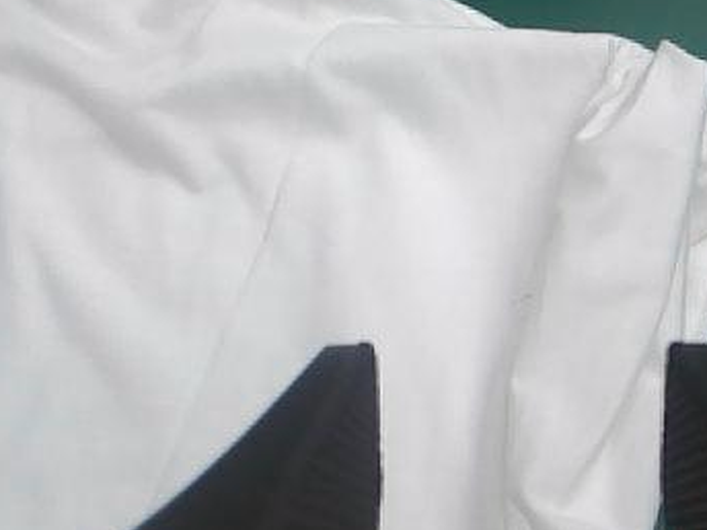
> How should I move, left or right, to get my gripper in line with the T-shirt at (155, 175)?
left
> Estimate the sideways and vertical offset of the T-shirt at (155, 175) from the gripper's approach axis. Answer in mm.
left: 144 millimeters; down: 84 millimeters
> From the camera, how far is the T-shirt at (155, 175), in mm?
approx. 417 millimeters
